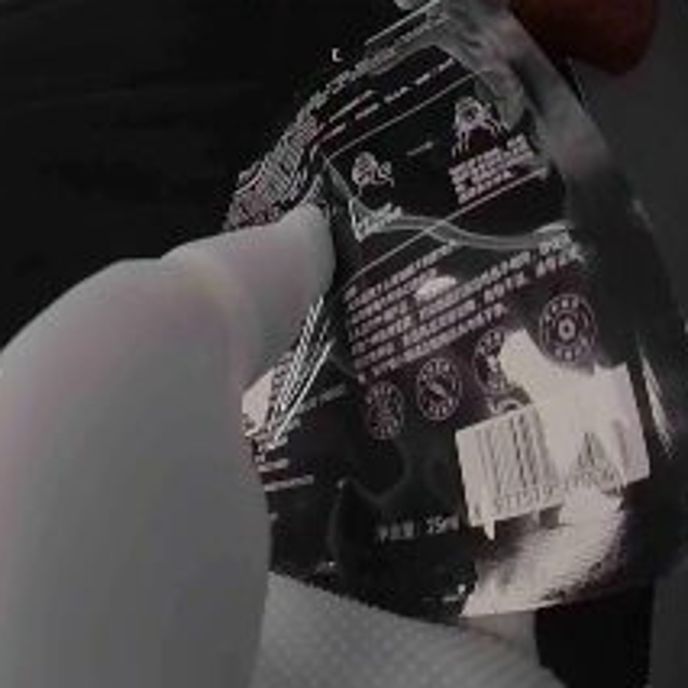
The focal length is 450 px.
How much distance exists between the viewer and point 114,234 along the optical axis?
601 millimetres

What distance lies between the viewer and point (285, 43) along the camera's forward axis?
0.733 meters

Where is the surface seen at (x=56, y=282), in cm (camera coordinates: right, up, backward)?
(-43.4, 8.0, -56.9)

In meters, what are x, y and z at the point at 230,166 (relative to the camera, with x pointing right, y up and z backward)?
(-0.168, 0.225, -0.651)

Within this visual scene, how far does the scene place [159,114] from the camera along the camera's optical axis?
675 mm

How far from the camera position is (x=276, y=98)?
2.278 ft

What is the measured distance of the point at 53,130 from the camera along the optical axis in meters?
0.656

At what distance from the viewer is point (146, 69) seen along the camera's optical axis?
2.319 feet

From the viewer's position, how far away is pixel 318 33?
0.742 m

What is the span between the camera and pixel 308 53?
0.727 m

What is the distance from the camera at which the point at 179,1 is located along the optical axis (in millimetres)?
769

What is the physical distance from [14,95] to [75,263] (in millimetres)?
432

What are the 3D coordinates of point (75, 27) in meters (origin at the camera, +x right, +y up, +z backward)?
(-0.546, 0.580, -0.746)
